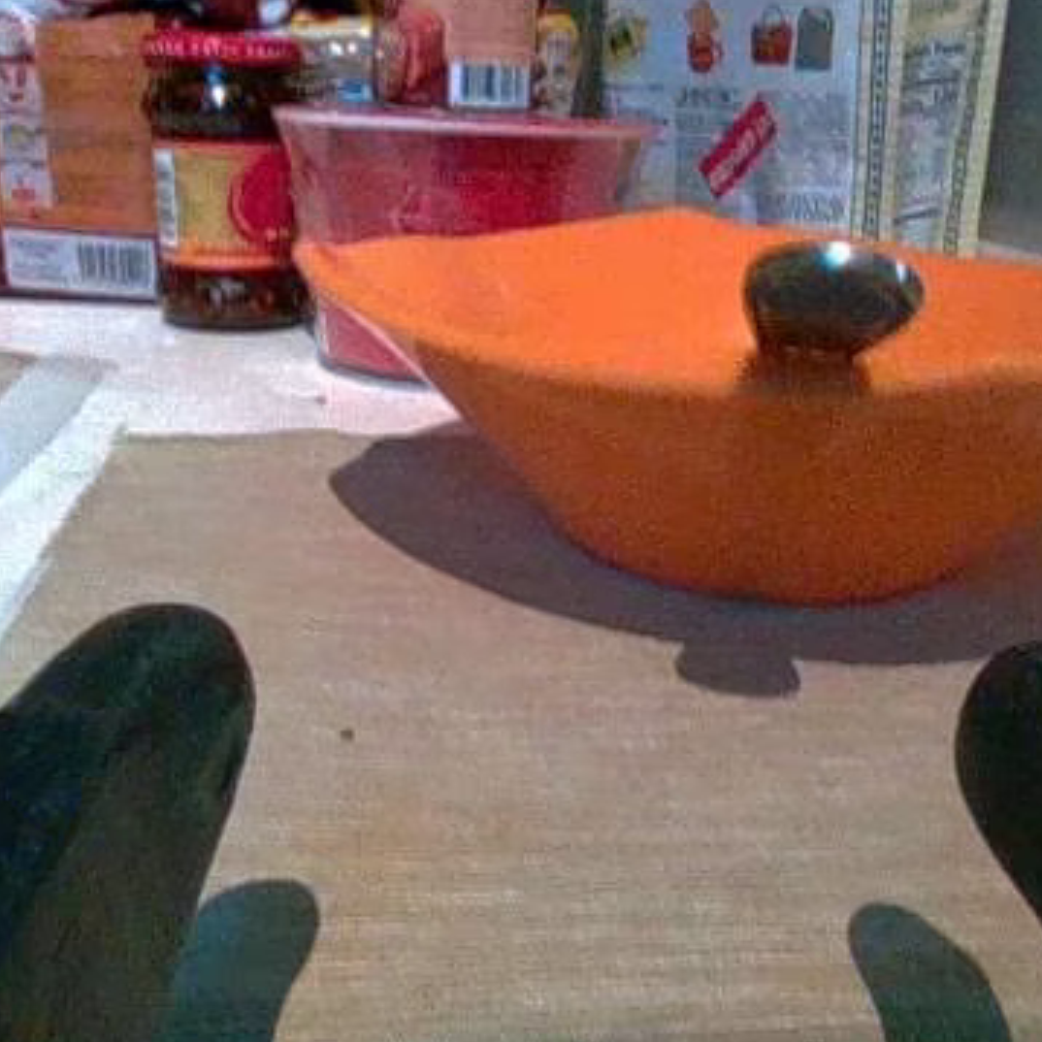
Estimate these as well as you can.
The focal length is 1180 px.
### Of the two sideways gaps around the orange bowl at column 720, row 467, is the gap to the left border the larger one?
yes

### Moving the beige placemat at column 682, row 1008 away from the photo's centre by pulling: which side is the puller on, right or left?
right

